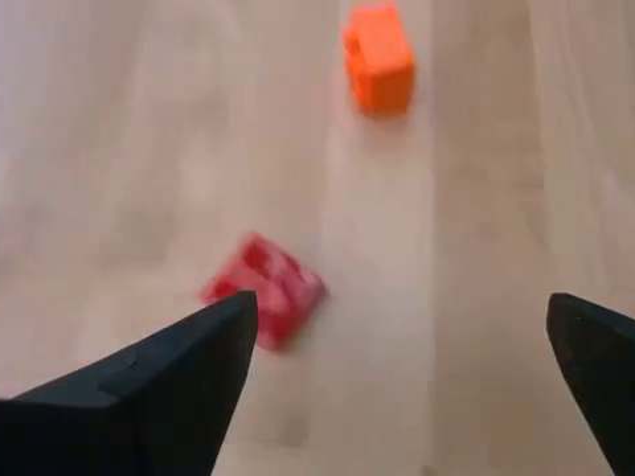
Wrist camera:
Which is closer to the manipulator's fingertips, the small orange block at [380, 54] or the red block at [262, 270]?
Answer:
The red block.
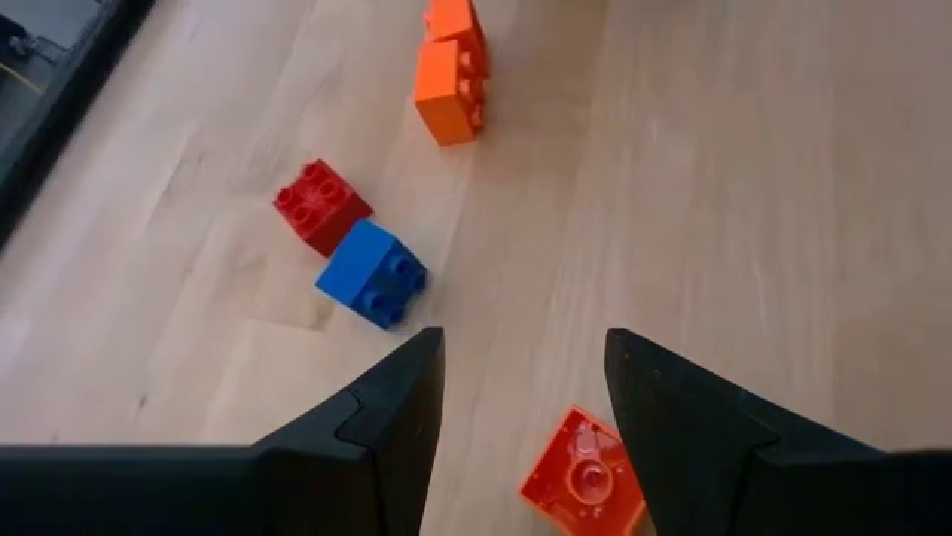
Which is closer to the manipulator's fingertips, the red block at [319, 203] or the small orange block at [580, 489]?
Answer:
The small orange block.
